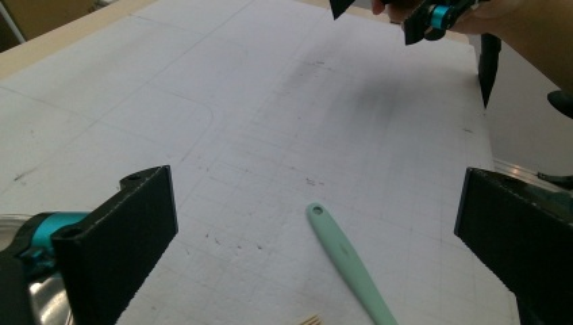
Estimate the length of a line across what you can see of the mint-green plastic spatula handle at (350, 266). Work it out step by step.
Actual size ≈ 1.8 cm
Edge pixels: (339, 273), (360, 260)
Size in pixels = sqrt((360 - 339)^2 + (273 - 260)^2) = 25 px
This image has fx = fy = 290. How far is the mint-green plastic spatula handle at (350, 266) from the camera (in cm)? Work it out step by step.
Depth = focal length * actual size / size in pixels = 290 * 1.8 / 25 = 20.9 cm
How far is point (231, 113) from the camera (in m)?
0.307
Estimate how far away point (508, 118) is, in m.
1.438
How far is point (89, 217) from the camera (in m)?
0.067
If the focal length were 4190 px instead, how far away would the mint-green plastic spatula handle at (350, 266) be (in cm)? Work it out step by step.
Depth = focal length * actual size / size in pixels = 4190 * 1.8 / 25 = 301.7 cm
